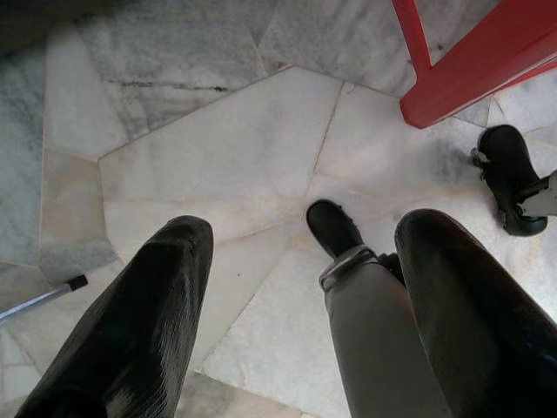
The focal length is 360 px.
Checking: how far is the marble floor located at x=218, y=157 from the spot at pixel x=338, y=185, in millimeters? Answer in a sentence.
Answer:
The real-world distance between the marble floor located at x=218, y=157 and the spot at pixel x=338, y=185 is approximately 229 mm.
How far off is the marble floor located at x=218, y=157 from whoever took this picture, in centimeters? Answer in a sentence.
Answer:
The estimated depth of the marble floor located at x=218, y=157 from the camera is 66.2 cm.
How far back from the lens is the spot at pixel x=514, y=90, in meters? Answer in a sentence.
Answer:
Relative to the camera, the spot at pixel x=514, y=90 sits at a depth of 0.603 m.
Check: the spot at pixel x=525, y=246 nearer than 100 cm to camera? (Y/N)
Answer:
Y.
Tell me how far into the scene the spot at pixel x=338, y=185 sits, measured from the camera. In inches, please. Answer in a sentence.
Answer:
The spot at pixel x=338, y=185 is at a depth of 25.5 in.
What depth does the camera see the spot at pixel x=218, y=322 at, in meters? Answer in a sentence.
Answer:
The distance between the lens and the spot at pixel x=218, y=322 is 0.709 m.
